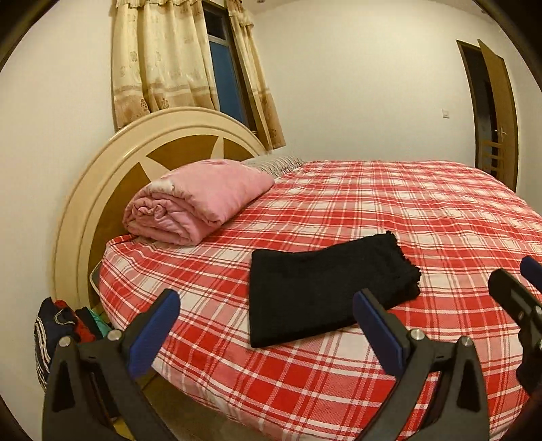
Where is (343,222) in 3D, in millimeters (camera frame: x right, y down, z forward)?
(228, -27, 571)

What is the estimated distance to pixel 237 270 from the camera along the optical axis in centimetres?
45.2

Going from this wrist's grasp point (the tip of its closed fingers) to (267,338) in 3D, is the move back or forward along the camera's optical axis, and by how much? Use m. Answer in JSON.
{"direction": "forward", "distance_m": 0.146}

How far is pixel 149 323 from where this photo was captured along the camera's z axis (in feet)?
0.25

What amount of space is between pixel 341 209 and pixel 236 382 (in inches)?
22.23

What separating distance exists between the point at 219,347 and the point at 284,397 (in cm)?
13.5

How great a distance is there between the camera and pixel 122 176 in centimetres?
73.8

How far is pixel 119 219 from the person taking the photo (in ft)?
2.47

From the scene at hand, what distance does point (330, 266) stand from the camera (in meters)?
0.36

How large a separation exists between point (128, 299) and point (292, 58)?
7.750ft

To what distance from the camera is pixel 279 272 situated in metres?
0.39

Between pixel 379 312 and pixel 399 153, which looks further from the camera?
pixel 399 153

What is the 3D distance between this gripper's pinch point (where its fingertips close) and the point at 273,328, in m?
0.19

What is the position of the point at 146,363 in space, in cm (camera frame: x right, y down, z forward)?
(-5.1, 5.7, 6.6)

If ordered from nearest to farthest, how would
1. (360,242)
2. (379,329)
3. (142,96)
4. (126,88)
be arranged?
(379,329) → (360,242) → (126,88) → (142,96)

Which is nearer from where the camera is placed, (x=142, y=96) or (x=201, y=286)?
(x=201, y=286)

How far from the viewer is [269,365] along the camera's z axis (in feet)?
0.84

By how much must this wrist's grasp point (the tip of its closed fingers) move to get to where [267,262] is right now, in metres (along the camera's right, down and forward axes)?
(0.006, 0.027, 0.287)

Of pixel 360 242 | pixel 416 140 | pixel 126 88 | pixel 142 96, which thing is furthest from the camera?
pixel 416 140

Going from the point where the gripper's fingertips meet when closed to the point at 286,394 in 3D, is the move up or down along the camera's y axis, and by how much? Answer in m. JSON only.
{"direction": "down", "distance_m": 0.183}

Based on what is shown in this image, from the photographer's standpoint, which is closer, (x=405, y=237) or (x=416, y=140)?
(x=405, y=237)

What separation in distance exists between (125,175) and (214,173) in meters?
0.46

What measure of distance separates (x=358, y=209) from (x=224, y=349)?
547 millimetres

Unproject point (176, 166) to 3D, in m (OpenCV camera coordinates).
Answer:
(-0.473, -0.346, 1.006)

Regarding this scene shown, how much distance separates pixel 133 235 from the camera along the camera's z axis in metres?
0.72

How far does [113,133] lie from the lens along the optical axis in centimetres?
70.4

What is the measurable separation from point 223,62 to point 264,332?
1.98 metres
